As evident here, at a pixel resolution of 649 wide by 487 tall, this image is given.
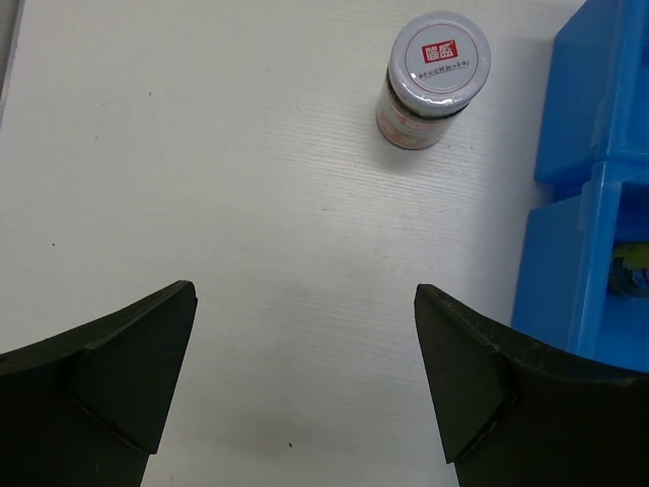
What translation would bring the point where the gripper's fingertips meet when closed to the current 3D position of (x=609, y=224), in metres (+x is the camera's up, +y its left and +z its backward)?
(0.029, -0.168, -0.069)

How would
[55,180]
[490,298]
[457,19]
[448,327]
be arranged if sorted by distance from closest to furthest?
[448,327] → [457,19] → [490,298] → [55,180]

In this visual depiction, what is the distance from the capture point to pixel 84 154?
1.160 ft

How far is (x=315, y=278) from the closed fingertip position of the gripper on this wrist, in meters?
0.188

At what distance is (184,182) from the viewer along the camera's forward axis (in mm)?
347

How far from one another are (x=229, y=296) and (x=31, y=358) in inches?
10.44

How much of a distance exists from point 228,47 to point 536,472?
0.373 meters

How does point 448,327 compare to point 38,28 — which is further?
point 38,28

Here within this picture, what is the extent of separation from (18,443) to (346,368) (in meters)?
0.286

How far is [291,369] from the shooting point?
1.101 ft

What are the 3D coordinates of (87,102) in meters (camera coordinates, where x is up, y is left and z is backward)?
(0.130, 0.207, -0.355)

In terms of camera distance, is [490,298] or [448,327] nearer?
[448,327]

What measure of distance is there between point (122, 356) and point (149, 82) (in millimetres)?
325

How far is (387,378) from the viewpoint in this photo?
33.1cm

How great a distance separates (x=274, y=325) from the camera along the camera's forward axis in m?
0.338

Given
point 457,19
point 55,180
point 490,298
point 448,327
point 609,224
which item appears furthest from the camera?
point 55,180

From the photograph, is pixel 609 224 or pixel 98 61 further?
pixel 98 61

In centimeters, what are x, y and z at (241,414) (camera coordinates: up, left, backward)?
(-14.2, 6.4, -33.6)

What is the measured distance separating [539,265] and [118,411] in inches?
11.49

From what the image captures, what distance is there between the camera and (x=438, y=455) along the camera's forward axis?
32.6cm

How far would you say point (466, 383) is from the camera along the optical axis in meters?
0.097

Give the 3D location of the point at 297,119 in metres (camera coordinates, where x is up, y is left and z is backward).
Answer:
(0.111, 0.017, -0.344)

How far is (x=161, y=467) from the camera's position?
0.338 meters

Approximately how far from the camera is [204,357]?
340 millimetres

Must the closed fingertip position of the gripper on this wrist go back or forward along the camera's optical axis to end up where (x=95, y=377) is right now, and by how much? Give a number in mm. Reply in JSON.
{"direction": "back", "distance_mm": 63}

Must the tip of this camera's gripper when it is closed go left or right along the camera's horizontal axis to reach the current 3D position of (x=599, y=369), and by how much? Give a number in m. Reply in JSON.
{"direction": "right", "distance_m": 0.055}

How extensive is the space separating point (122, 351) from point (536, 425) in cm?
9.1
